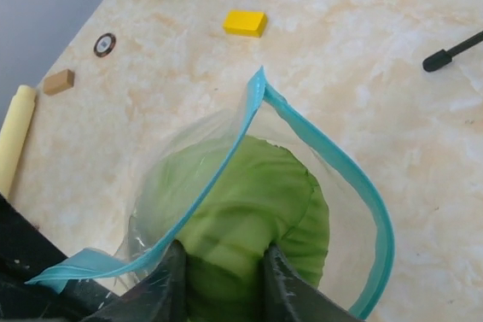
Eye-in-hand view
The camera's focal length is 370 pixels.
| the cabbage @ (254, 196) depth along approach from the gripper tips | 6 mm. |
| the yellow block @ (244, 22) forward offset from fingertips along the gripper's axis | 355 mm. |
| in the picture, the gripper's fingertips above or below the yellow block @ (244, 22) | Below. |
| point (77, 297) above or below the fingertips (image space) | Below. |
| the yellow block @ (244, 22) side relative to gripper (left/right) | Right. |
